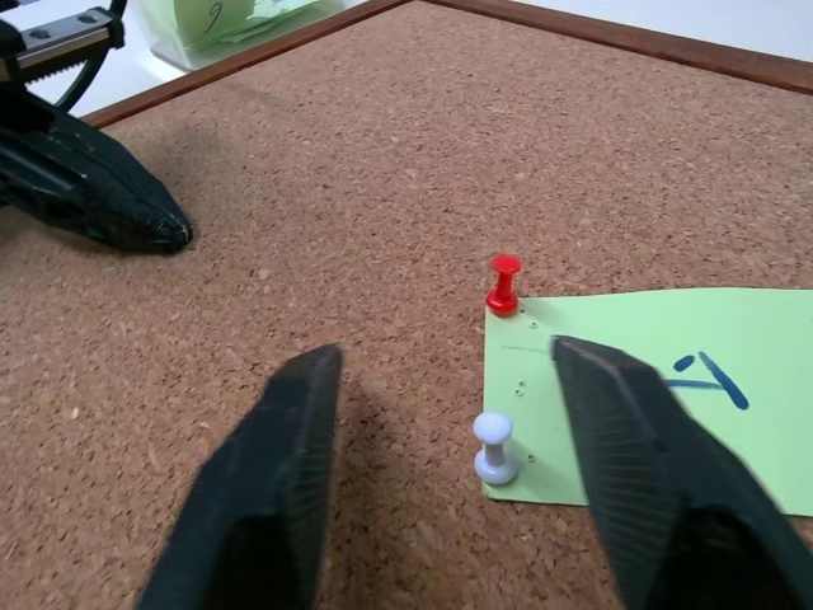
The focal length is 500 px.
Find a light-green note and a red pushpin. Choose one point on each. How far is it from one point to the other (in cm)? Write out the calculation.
Light-green note: pixel (699, 333), depth ~ 10.9 cm
Red pushpin: pixel (504, 282), depth ~ 11.5 cm
Gap across the image ~ 4.3 cm
Depth gap = 11.5 - 10.9 = 0.6 cm
Distance = sqrt(gap across the image**2 + depth gap**2) = sqrt(4.3**2 + 0.6**2) = 4.3 cm
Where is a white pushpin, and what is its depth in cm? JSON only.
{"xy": [494, 447], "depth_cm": 8.8}
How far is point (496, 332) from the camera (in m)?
0.12
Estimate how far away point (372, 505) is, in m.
0.10
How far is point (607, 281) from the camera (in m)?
0.12
